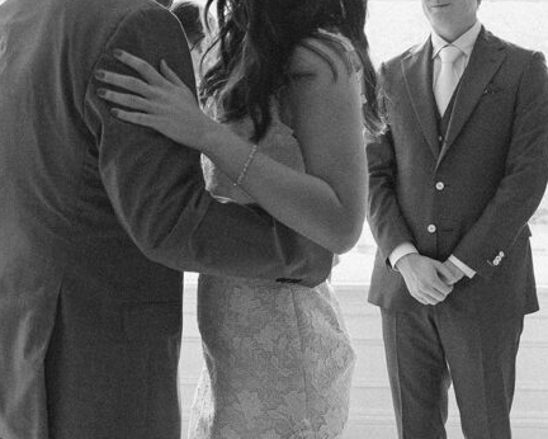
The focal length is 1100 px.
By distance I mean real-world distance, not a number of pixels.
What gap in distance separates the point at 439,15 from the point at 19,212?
74.2 inches

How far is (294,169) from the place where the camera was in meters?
1.76

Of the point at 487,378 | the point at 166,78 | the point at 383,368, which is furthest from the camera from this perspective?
the point at 383,368

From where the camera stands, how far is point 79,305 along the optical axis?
1652 mm

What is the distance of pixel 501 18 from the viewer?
460 centimetres

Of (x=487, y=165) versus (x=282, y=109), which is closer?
(x=282, y=109)

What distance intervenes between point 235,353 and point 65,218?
399 millimetres

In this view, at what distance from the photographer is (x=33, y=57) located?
5.41 ft

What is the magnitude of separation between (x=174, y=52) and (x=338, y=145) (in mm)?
305

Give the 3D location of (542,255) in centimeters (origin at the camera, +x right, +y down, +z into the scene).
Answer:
(109, 14, 474)

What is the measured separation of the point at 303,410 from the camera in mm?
1871

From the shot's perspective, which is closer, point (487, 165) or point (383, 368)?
point (487, 165)

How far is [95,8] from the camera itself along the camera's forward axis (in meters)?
1.61

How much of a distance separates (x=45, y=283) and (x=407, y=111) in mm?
1808

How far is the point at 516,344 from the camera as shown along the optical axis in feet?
10.6

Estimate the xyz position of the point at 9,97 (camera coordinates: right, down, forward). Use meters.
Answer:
(-0.41, -0.19, 1.68)

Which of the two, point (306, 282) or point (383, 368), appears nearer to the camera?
point (306, 282)

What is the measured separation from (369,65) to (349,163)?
0.86ft

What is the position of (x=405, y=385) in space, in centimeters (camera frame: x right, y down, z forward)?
(37, 48, 331)

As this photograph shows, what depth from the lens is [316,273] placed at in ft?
5.83

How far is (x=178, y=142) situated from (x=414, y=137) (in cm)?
173

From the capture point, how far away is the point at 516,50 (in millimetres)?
3222

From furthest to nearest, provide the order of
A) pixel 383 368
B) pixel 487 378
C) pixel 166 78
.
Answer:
pixel 383 368 > pixel 487 378 > pixel 166 78
